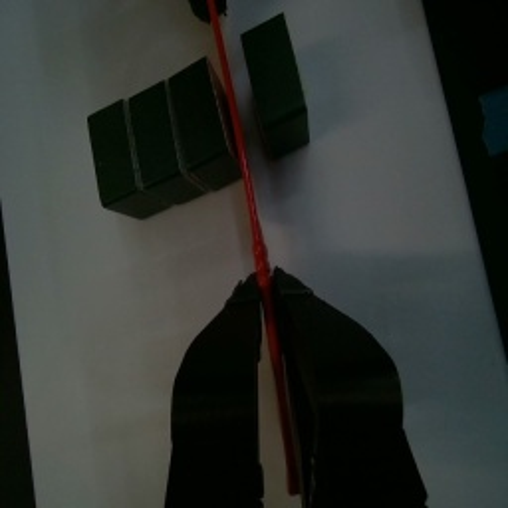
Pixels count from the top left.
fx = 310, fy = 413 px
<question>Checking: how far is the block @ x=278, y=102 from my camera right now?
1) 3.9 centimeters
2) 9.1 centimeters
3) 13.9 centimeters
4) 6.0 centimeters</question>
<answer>3</answer>
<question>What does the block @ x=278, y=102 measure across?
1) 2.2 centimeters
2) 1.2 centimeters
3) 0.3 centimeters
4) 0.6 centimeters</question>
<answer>1</answer>
